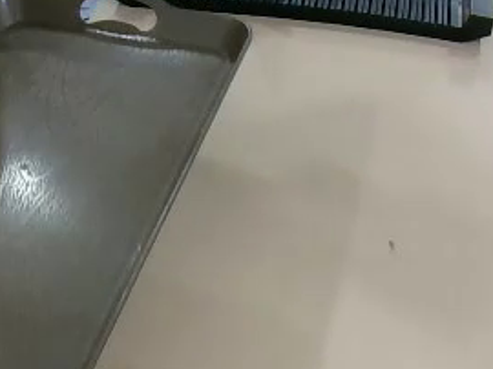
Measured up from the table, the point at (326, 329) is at zero millimetres.
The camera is five hundred forty-seven millimetres above the table.
